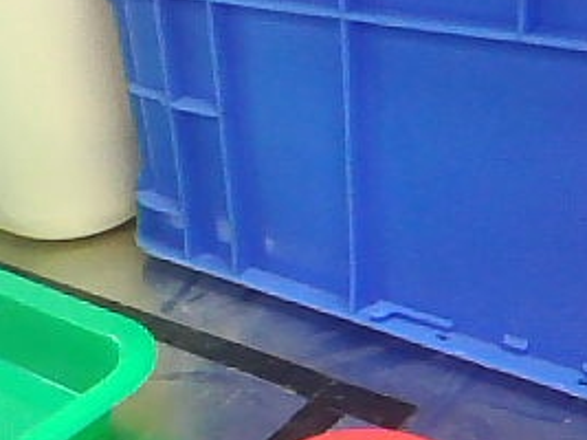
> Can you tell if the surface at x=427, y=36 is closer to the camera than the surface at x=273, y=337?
Yes
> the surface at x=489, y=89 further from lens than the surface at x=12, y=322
No
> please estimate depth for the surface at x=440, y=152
Roughly 15.9 in
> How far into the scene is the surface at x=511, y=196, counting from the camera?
Roughly 15.5 in
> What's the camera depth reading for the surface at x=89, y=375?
Roughly 16.6 in
